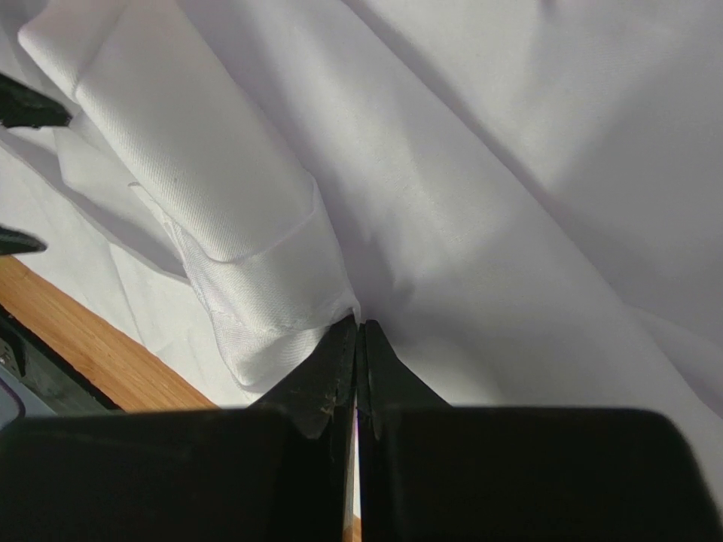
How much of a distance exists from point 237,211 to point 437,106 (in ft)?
0.211

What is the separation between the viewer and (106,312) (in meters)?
0.270

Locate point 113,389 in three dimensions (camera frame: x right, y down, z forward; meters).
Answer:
(-0.203, 0.097, 0.396)

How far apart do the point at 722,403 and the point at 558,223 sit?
2.55 inches

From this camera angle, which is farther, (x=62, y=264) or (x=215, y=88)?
(x=62, y=264)

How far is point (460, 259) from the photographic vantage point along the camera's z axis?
0.141m

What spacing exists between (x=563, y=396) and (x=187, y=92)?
0.142 m

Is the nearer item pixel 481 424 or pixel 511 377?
pixel 481 424

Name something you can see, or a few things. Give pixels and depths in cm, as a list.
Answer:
- white cloth (564, 169): 11.8 cm
- cuff (258, 305): 15.3 cm

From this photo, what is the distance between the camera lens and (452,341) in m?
0.159

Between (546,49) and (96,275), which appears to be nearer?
(546,49)

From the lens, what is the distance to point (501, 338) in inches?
5.83

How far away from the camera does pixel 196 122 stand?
139 millimetres

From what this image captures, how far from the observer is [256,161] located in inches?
5.69

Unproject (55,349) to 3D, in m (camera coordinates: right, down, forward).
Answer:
(-0.269, 0.069, 0.423)

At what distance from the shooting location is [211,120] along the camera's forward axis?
14.1cm

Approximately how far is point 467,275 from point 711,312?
0.200ft

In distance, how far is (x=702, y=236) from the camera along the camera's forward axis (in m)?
0.111
